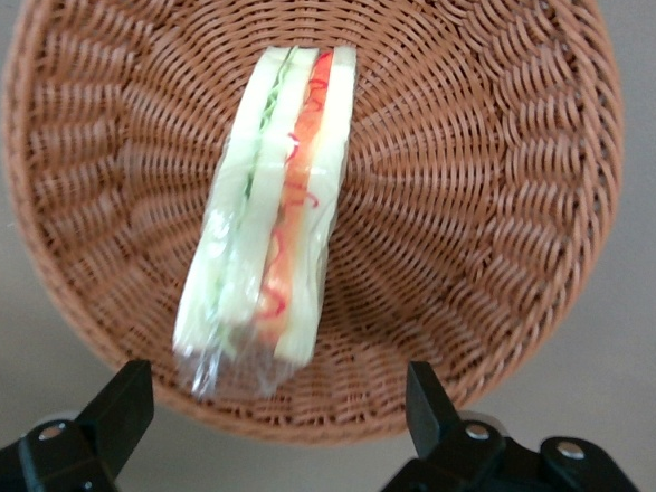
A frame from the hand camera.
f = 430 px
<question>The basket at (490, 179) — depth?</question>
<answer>234 mm.</answer>
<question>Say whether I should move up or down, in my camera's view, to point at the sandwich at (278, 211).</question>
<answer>Up.</answer>
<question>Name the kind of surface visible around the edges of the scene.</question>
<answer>A plain, smooth grey surface.</answer>
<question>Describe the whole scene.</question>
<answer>A sandwich in clear plastic wrap lies in a round, brown woven basket, with its white bread and green and orange-red filling layers showing. The basket rests on a plain grey surface. Two black gripper fingers reach in from the bottom corners of the view.</answer>
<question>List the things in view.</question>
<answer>Wrapped sandwich, woven basket, black gripper fingers, grey surface.</answer>
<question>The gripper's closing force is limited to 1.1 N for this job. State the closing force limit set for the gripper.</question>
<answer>The gripper's closing force is limited to 1.1 N.</answer>
